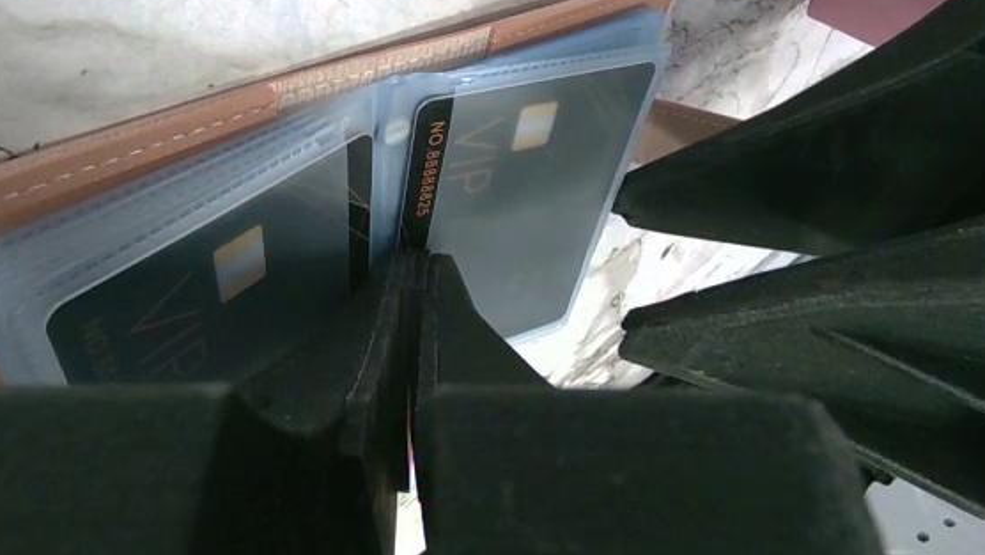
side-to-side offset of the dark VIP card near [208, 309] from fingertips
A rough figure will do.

3 cm to the left

